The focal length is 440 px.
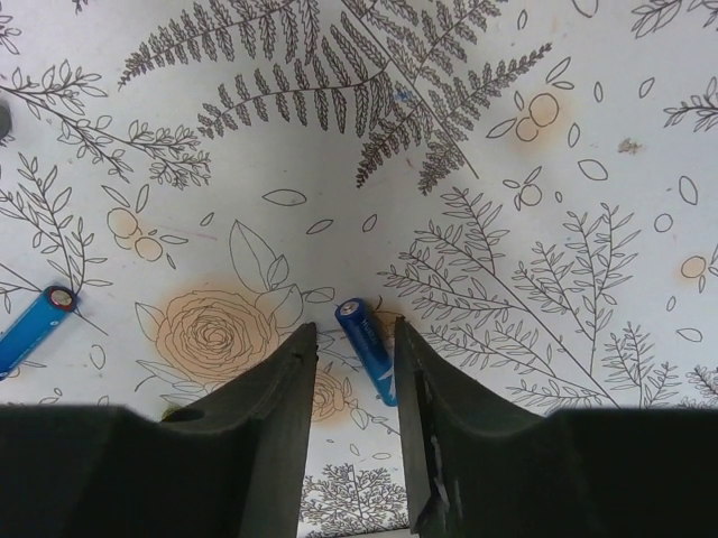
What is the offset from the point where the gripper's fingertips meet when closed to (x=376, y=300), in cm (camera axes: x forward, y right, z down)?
(-0.2, 0.7, -1.0)

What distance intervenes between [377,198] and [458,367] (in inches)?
2.83

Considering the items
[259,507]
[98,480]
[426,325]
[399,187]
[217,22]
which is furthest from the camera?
[426,325]

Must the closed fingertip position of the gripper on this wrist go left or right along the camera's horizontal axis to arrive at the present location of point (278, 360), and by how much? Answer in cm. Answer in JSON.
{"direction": "left", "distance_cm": 1.8}

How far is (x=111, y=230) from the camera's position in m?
0.13

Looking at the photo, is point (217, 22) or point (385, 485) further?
point (385, 485)

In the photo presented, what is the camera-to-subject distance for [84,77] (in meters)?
0.11

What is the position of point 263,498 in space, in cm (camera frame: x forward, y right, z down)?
(6.4, -1.4, 3.3)

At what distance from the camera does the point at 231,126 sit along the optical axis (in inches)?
4.67

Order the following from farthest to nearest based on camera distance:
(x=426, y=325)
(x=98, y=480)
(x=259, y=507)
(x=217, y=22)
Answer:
1. (x=426, y=325)
2. (x=217, y=22)
3. (x=259, y=507)
4. (x=98, y=480)

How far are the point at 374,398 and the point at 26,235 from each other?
12.7 cm

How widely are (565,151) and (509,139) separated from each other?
0.02 meters

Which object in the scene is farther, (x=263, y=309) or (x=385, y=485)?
(x=385, y=485)

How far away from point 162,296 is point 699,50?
6.66 inches

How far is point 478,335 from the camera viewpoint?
156 mm

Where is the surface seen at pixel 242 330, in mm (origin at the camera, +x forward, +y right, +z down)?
(151, -40, 19)

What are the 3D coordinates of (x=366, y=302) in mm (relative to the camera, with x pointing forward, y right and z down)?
(147, 2, 9)

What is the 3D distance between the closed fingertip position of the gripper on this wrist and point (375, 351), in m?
0.01

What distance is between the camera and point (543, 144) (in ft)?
0.41

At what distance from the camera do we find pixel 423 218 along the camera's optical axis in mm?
134

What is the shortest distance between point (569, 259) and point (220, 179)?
0.11 m

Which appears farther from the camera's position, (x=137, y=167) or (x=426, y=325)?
(x=426, y=325)

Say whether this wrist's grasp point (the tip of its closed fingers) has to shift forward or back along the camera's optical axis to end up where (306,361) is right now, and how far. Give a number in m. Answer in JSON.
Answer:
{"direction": "back", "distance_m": 0.044}

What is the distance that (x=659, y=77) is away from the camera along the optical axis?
0.12 m

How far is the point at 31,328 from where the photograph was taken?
0.14m

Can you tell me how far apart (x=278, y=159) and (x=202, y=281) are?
48 mm

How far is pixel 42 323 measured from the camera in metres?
0.14
